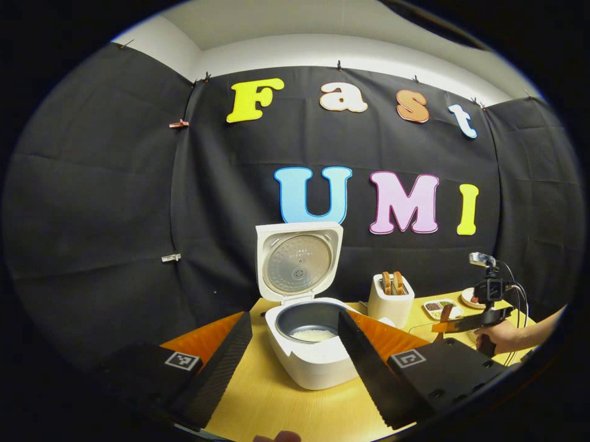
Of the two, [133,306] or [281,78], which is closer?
[133,306]

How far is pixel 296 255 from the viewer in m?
0.515

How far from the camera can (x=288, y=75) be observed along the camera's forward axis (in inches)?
30.24

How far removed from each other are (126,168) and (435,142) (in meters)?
1.392

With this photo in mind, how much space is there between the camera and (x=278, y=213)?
33.02 inches

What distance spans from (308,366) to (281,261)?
312mm

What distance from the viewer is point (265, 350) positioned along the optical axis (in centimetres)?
48.0

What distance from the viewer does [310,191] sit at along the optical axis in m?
0.817

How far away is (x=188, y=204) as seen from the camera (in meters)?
0.847

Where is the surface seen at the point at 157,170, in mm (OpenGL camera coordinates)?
(-621, 261, -703)

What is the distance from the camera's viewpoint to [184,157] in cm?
81.8

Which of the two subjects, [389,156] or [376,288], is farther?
[389,156]

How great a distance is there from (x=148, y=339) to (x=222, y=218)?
75.2 cm

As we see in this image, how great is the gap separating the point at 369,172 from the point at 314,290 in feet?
1.942

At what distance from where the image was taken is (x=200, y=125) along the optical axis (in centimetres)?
81.4

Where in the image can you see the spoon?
[444,316]

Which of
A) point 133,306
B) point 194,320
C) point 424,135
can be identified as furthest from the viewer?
point 194,320

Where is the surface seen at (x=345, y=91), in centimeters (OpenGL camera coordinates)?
(26.0, 74.1, -76.0)

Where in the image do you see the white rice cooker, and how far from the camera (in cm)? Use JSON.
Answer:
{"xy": [319, 362], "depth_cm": 23.9}
